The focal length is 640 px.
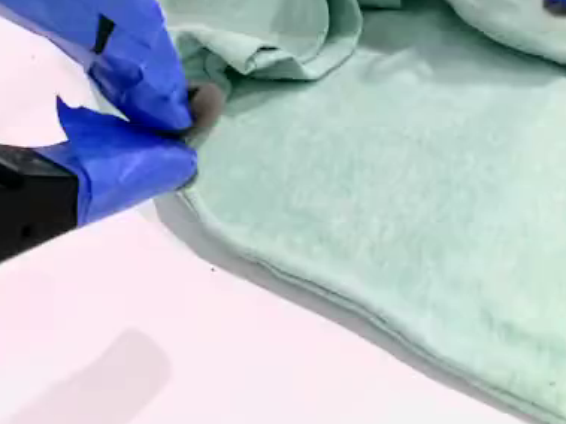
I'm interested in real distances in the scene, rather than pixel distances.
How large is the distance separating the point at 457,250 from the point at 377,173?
0.033 m

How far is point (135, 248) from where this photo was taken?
0.553 ft

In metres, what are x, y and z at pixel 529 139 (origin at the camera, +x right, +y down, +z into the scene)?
(0.069, -0.023, 0.184)

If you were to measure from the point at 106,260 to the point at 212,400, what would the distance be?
50mm

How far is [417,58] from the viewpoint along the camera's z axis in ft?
0.706

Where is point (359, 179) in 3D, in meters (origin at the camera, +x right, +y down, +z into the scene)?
(0.021, -0.010, 0.176)

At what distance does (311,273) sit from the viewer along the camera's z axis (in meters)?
0.156

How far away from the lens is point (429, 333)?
146 millimetres

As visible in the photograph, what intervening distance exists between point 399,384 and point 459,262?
3.5 cm

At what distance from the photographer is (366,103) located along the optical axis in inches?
7.85

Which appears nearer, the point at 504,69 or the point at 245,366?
the point at 245,366

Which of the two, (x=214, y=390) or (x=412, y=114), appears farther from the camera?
(x=412, y=114)

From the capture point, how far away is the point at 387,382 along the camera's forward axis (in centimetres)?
14.2

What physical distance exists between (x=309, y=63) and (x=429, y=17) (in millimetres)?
55

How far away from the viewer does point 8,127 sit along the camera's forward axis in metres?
0.207

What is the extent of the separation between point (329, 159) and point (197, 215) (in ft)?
0.136

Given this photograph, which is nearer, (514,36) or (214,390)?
(214,390)

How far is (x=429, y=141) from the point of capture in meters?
0.186

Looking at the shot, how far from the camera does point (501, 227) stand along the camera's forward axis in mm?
163

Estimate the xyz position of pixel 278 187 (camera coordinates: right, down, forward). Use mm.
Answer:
(-1, -8, 176)

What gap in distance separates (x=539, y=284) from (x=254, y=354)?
0.219ft
